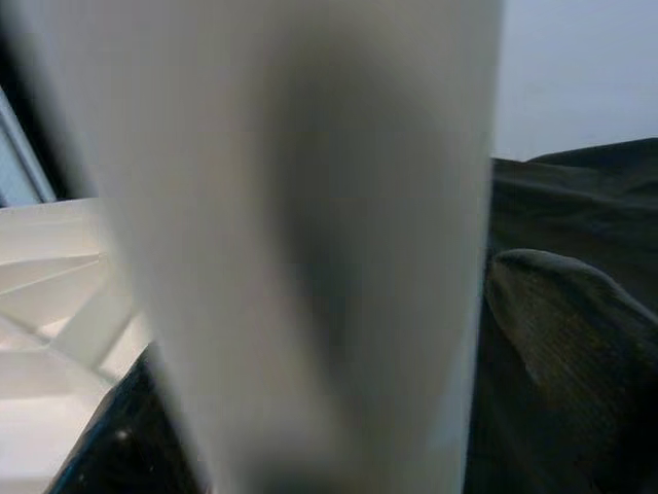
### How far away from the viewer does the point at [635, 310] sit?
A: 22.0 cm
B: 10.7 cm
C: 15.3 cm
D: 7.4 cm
D

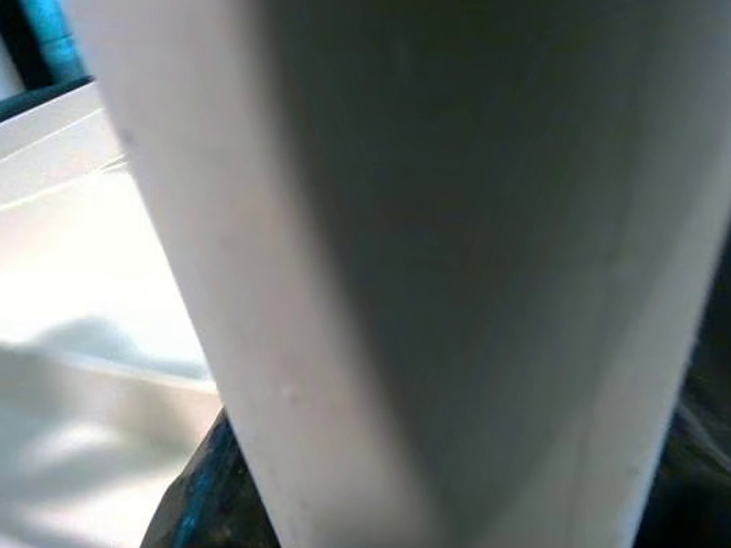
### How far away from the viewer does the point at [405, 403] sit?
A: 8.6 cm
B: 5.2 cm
B

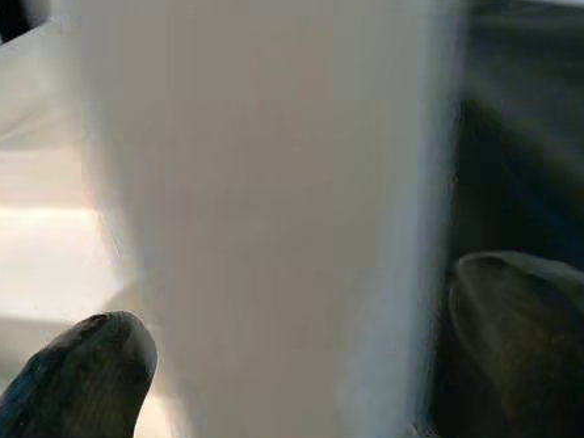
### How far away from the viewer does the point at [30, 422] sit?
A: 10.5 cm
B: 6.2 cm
B

